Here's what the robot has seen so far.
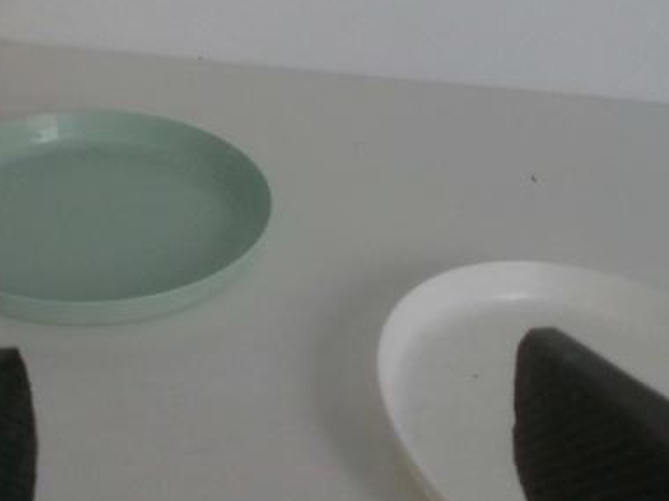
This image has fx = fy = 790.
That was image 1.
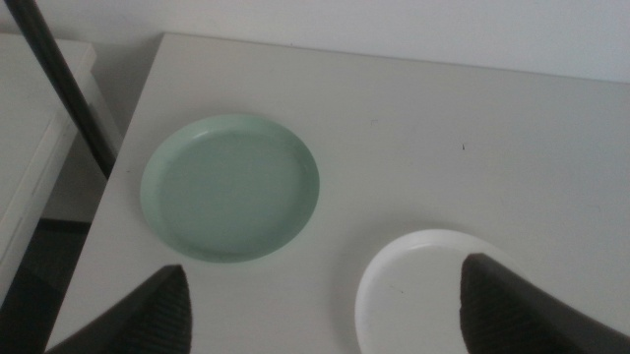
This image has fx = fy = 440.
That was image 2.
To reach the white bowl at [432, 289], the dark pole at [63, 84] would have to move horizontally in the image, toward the right.
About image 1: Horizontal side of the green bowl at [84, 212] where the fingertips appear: right
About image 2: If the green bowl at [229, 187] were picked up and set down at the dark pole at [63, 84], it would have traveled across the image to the left.
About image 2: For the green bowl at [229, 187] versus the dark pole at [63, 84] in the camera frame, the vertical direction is down.
